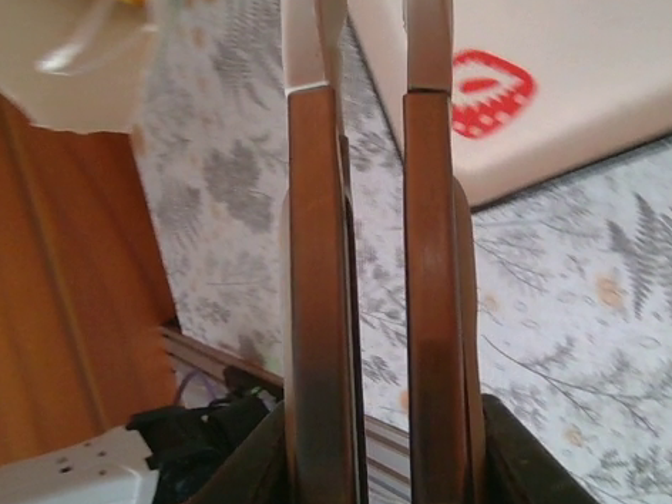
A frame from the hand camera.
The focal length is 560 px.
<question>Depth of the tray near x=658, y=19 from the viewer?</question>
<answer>0.209 metres</answer>
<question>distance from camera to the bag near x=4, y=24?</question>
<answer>0.353 metres</answer>
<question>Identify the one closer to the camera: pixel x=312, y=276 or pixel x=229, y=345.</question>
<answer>Pixel x=312, y=276</answer>
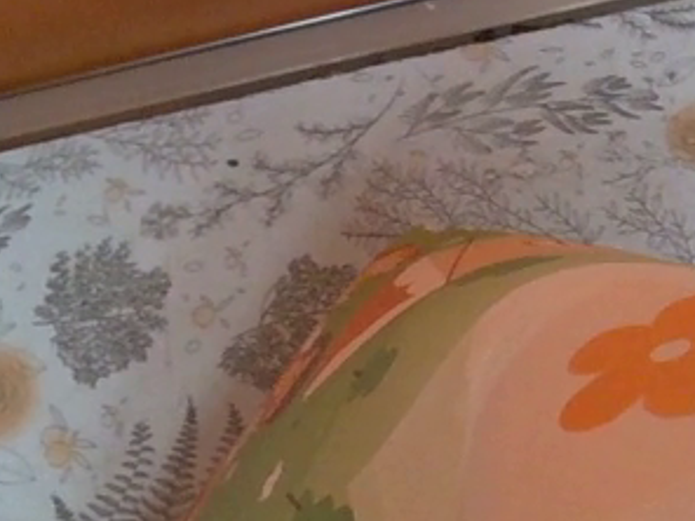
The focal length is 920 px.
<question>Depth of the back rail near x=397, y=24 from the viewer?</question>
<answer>0.432 metres</answer>
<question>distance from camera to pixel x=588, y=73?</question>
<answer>0.396 metres</answer>
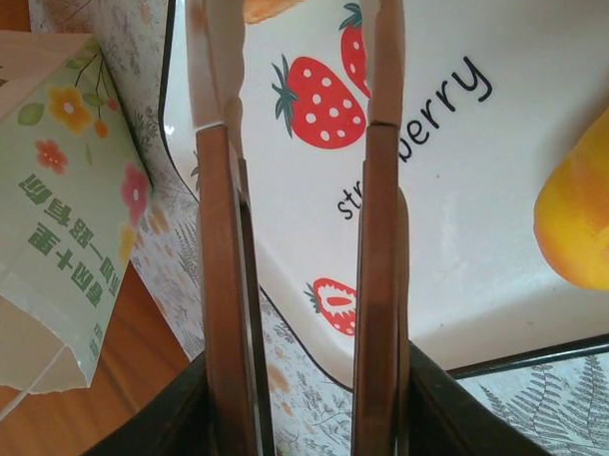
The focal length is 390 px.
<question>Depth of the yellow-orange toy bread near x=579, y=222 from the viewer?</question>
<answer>0.106 metres</answer>
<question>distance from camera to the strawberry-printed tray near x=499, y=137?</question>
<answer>0.141 metres</answer>
